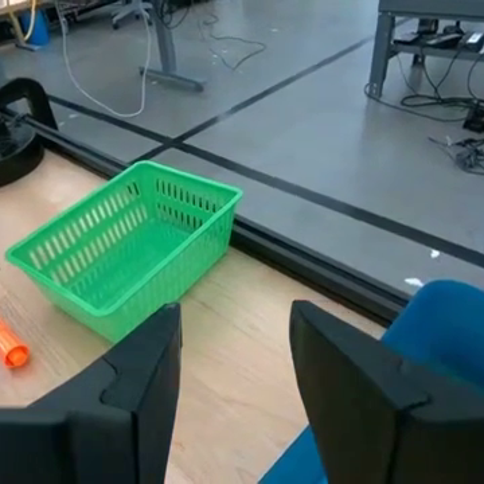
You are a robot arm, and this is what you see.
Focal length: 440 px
Question: How far is the green basket at pixel <128, 249> laterally from where the fingertips are?
Answer: For the green basket at pixel <128, 249>: 6.7 cm to the left.

Question: From the tips of the fingers, how far forward along the approach axis is the green basket at pixel <128, 249>?
Answer: 26.5 cm forward.

